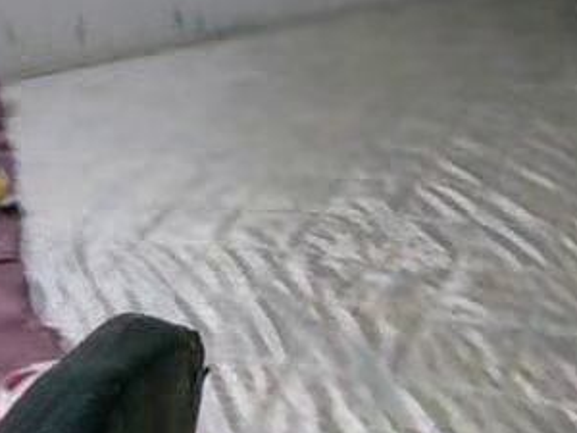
Between the spot at pixel 502,322 and the spot at pixel 174,331, the lens is nearest to the spot at pixel 174,331.
Behind the spot at pixel 427,335, at a greater camera distance, sits the spot at pixel 145,178, by 373mm.
As the crow flies, the spot at pixel 97,374 to the spot at pixel 145,178 is 1006mm.
